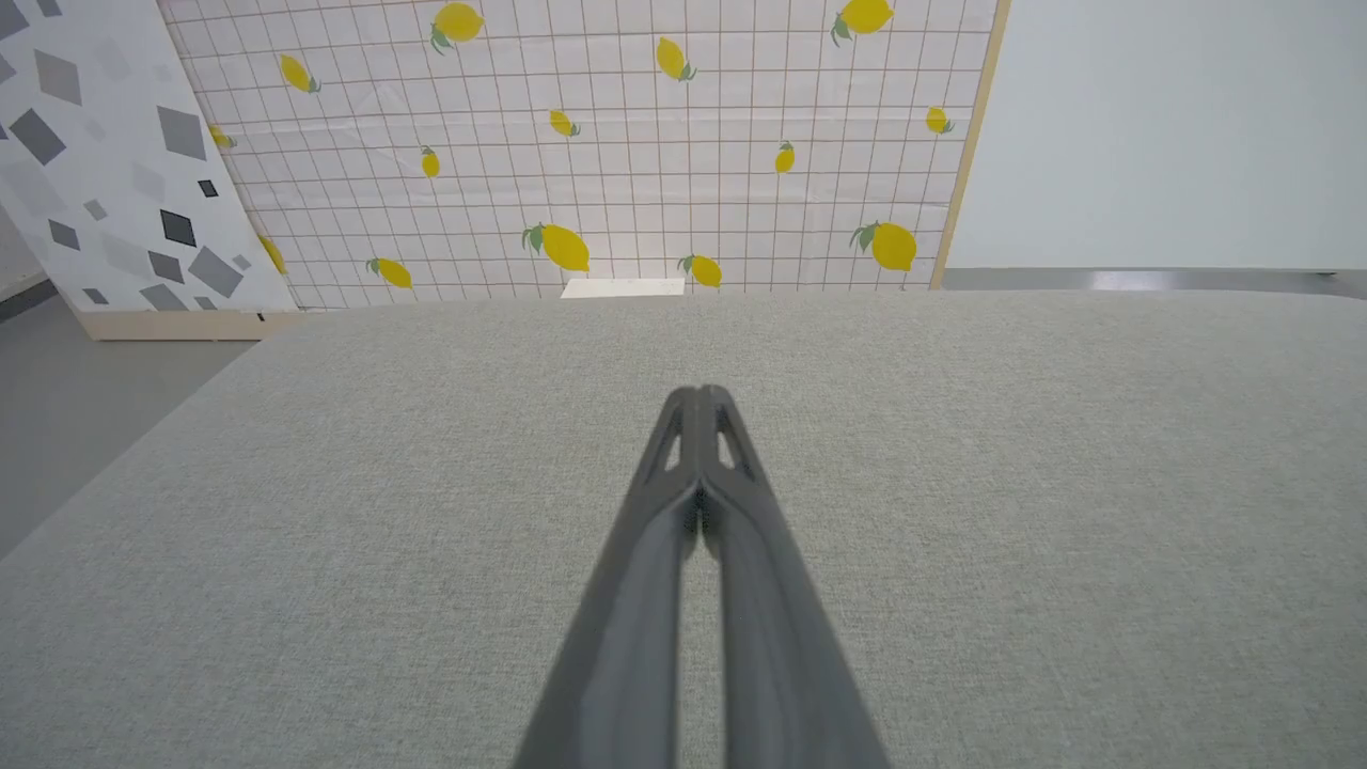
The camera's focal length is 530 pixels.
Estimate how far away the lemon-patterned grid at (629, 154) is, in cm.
90.0
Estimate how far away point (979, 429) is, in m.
0.299
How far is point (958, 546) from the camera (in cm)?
23.9
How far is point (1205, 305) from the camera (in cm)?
42.9
